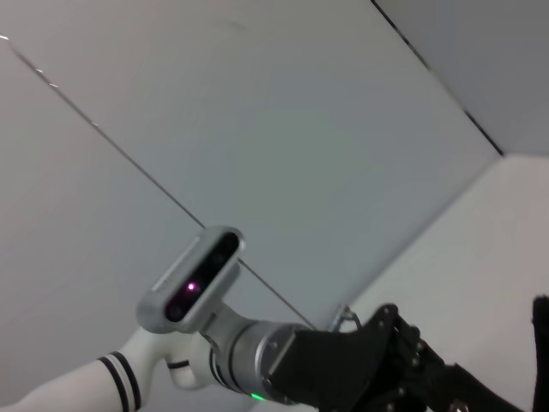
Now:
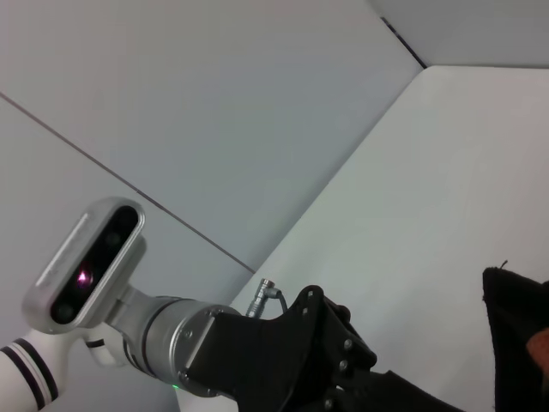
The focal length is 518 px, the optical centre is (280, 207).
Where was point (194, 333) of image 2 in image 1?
[278, 344]
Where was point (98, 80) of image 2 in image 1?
[200, 147]
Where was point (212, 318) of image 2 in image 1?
[293, 334]
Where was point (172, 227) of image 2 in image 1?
[248, 285]
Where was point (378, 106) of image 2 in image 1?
[454, 188]
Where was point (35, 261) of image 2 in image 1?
[125, 303]
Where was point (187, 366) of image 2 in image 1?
[270, 373]
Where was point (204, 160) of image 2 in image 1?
[284, 225]
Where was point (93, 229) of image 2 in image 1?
[204, 248]
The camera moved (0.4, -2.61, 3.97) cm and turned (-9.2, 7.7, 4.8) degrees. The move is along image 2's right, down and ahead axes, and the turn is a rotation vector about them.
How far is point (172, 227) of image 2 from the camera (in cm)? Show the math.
In image 1: (248, 285)
Lens distortion: small
With the camera's turn undone = (248, 285) rotated by (9.2, -7.7, -4.8) degrees = (181, 207)
Shift in y = 207 - 227 = -20 px
Pixels from centre = 207 - 207 = 0 px
Depth = (focal length * move down - pixels from centre * move ahead) / shift = (518 * (-2.61) - 0 * 3.97) / (-20) = (-1351.98 - 0) / (-20) = -1351.98 / (-20) = 67.6 cm
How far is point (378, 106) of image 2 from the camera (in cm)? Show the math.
In image 1: (454, 188)
Lens distortion: small
With the camera's turn undone = (454, 188) rotated by (9.2, -7.7, -4.8) degrees = (377, 94)
Shift in y = 94 - 106 = -12 px
Pixels from centre = 94 - 207 = -113 px
Depth = (focal length * move down - pixels from centre * move ahead) / shift = (518 * (-2.61) - (-113) * 3.97) / (-12) = (-1351.98 - (-448.61)) / (-12) = -903.37 / (-12) = 75.3 cm
